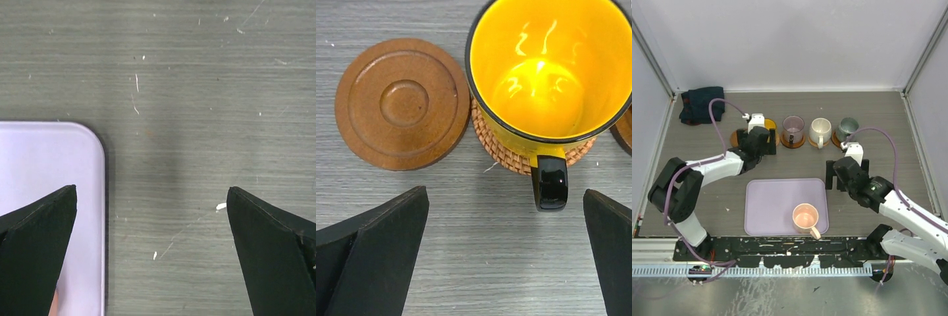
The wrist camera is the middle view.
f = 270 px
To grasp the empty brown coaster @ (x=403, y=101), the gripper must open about 10.9 centimeters.
